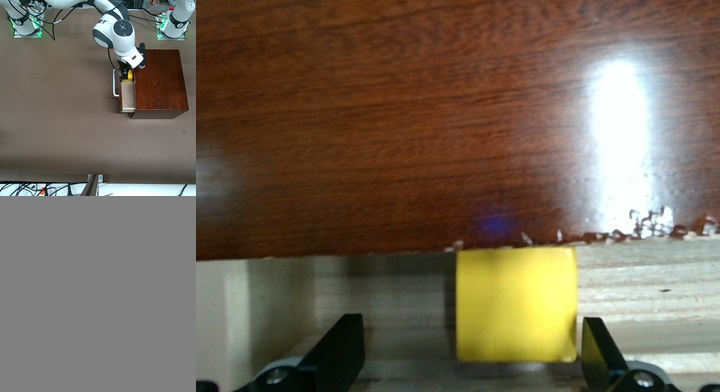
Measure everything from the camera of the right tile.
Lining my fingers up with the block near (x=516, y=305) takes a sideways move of 0.017 m to the right.
